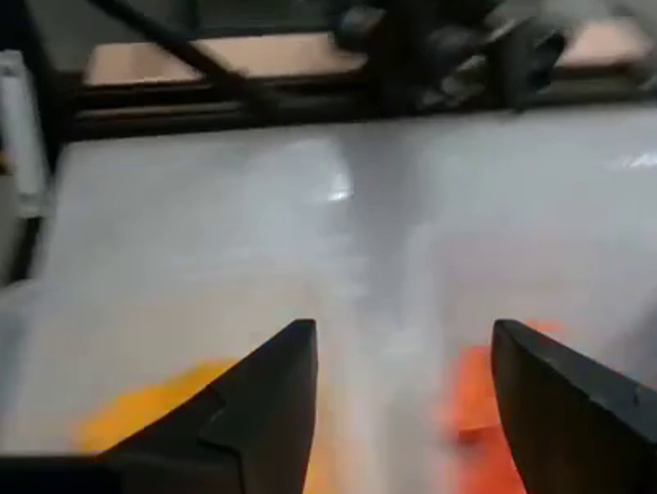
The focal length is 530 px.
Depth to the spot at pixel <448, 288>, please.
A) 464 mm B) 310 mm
A) 464 mm
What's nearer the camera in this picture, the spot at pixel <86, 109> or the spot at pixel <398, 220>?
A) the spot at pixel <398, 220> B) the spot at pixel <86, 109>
A) the spot at pixel <398, 220>
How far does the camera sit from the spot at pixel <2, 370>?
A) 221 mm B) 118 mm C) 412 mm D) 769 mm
C) 412 mm
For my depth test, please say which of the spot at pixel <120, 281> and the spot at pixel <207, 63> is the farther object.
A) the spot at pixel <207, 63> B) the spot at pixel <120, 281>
A) the spot at pixel <207, 63>
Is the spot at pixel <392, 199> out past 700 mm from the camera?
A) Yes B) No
B) No
